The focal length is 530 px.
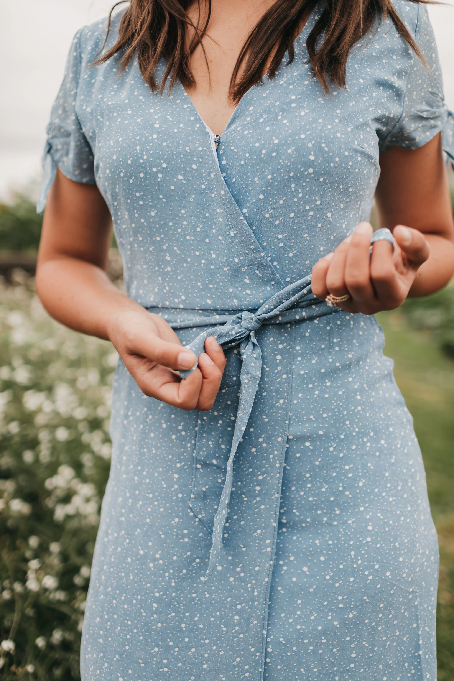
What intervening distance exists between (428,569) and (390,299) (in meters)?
0.62

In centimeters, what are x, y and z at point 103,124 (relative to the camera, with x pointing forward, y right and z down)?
(115, -27, -47)

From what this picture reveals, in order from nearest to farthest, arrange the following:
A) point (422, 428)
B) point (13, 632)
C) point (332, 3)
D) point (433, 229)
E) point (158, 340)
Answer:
point (158, 340) → point (332, 3) → point (433, 229) → point (13, 632) → point (422, 428)

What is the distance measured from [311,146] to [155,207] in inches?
13.3

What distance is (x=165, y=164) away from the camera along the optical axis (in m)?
1.07

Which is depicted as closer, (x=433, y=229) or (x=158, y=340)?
(x=158, y=340)

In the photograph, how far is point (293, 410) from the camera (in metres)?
1.08

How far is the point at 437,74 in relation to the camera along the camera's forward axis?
1.23 meters

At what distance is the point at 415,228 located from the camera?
1.38 meters

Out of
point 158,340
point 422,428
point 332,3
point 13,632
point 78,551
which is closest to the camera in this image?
point 158,340

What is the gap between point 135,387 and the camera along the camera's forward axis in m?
1.21

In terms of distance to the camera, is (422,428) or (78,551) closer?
(78,551)

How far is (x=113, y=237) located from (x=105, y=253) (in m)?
6.14

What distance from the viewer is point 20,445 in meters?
2.95

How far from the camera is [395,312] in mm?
8789

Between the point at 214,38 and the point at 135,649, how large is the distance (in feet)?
4.40

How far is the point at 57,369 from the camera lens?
366 cm

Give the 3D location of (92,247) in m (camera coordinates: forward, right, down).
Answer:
(1.44, -0.37, -0.25)

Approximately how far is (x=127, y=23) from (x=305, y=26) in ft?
1.42

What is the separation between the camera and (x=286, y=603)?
3.45 feet

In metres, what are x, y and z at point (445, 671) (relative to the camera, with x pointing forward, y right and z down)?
(2.28, 0.94, 1.43)

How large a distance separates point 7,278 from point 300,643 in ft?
20.1

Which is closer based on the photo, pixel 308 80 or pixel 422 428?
pixel 308 80
